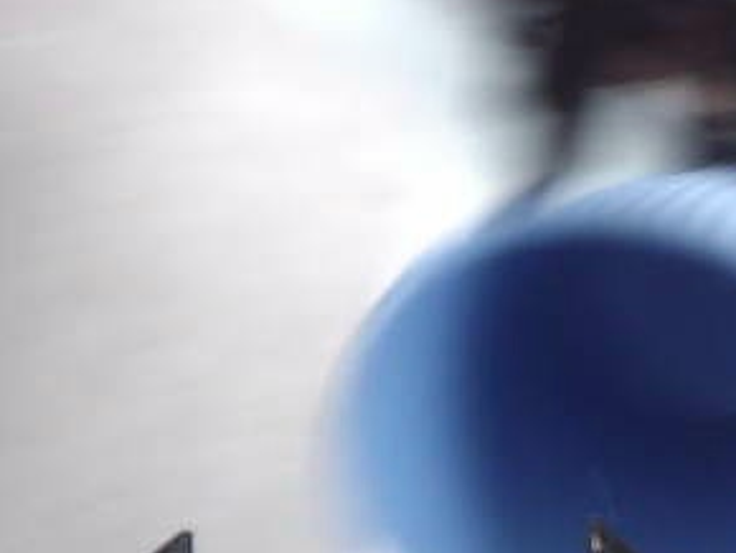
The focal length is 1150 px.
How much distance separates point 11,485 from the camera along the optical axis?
0.436 metres

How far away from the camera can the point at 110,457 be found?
47.5 centimetres

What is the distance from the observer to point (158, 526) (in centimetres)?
47.3

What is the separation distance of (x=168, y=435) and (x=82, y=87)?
0.663ft

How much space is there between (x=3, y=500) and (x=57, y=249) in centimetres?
13.3

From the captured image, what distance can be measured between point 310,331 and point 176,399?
4.44 inches

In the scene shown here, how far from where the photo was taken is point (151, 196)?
1.925 feet

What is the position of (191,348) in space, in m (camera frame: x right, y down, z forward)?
(-0.083, 0.034, 0.544)

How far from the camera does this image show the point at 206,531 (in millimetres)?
488

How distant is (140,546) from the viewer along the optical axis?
46.2 cm

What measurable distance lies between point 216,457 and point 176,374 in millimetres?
43

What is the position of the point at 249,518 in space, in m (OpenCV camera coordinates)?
(-0.052, 0.107, 0.510)

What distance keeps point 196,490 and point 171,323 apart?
0.283ft

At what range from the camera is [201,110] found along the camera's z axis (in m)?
0.663

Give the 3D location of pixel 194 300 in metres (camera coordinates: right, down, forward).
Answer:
(-0.085, 0.012, 0.565)

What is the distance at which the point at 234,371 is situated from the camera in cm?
55.6

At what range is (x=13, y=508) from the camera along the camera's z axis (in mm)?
432
